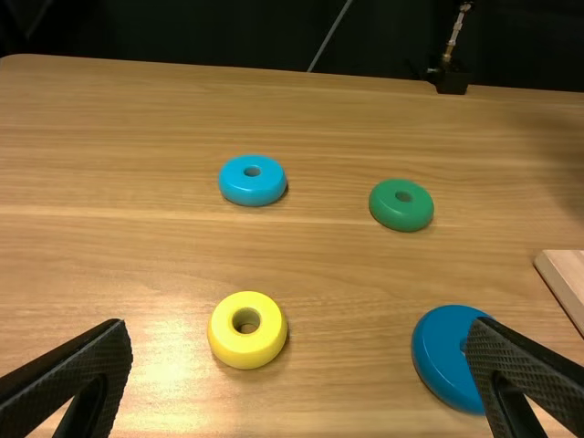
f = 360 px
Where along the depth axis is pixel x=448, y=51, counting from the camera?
roughly 56cm
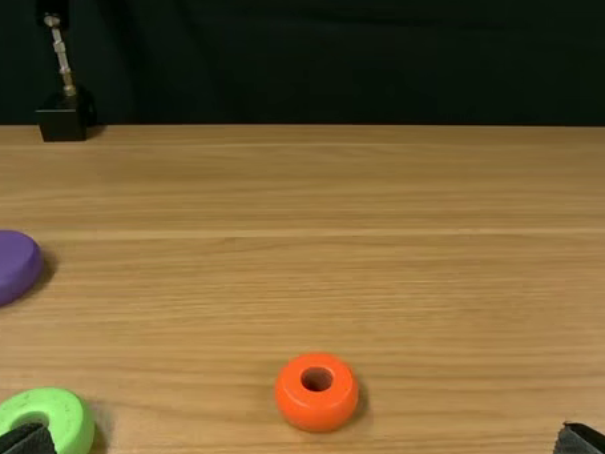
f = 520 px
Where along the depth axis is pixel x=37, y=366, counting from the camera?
roughly 29cm
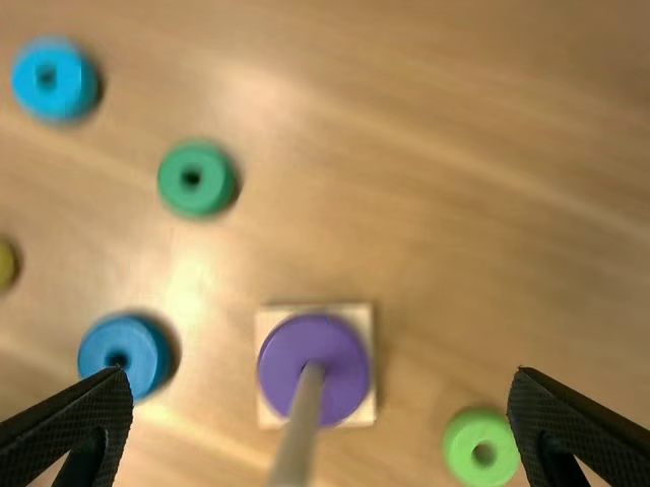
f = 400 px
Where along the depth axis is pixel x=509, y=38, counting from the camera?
roughly 31cm
